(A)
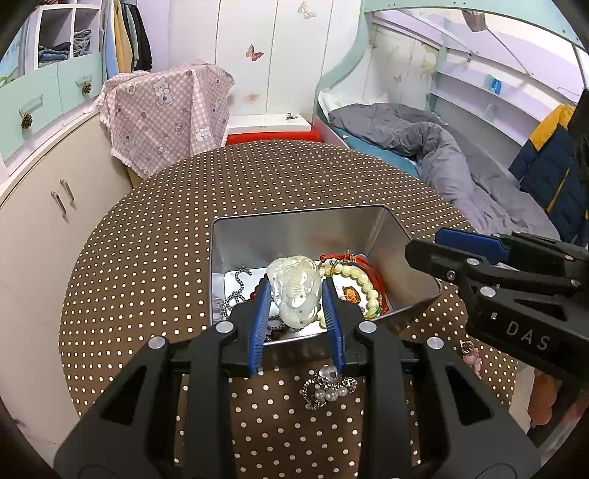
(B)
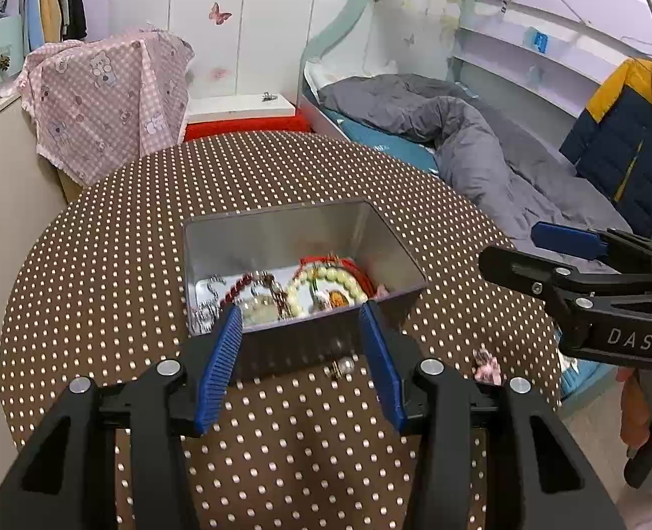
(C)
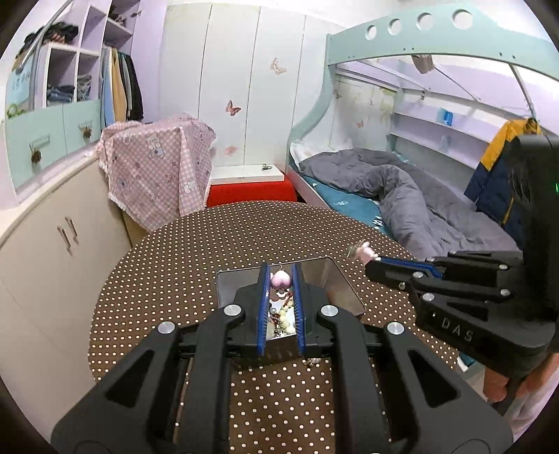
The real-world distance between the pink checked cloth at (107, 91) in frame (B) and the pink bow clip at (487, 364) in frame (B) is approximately 1127 millimetres.
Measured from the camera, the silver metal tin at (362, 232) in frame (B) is 255 millimetres away.
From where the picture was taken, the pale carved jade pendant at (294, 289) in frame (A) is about 117 millimetres away.
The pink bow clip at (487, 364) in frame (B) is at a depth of 210 millimetres.
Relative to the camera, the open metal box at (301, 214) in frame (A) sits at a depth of 168 millimetres.
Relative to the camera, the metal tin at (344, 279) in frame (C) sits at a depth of 231 millimetres.
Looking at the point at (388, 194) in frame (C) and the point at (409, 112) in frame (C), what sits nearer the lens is the point at (388, 194) in frame (C).
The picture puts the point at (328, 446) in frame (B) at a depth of 170 millimetres.
